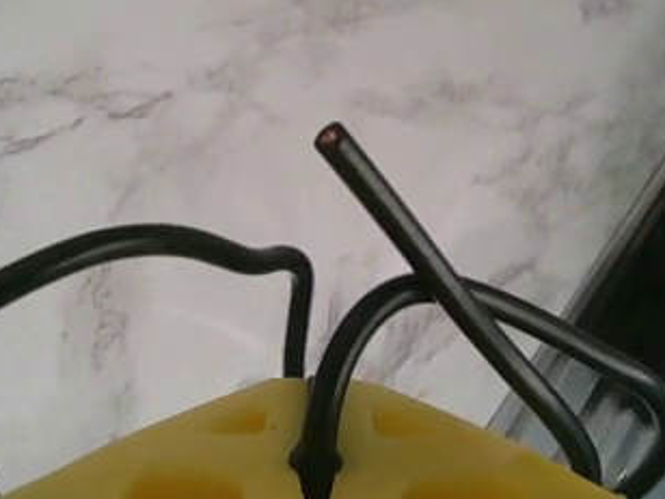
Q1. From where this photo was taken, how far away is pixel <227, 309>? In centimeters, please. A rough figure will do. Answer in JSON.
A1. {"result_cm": 34}

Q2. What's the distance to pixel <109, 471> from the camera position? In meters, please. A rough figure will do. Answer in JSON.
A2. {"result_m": 0.07}

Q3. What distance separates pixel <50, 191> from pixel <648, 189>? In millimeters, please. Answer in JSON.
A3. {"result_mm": 357}

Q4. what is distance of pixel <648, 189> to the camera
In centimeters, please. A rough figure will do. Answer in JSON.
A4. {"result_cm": 51}

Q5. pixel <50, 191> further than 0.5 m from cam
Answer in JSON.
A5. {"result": false}

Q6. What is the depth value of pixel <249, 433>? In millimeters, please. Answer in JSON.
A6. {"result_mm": 83}

